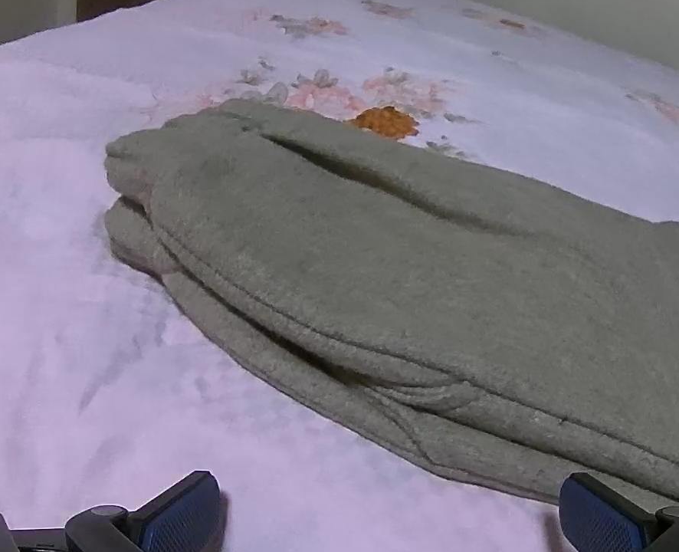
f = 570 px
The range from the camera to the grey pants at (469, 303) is 22 centimeters.
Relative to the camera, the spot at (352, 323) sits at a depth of 19 centimeters.
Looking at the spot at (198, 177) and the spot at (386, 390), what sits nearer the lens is the spot at (386, 390).
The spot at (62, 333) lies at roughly 20 centimeters from the camera.
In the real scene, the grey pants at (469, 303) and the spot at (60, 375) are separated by 15 centimeters, point to point.
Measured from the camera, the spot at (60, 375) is 18 centimeters away.
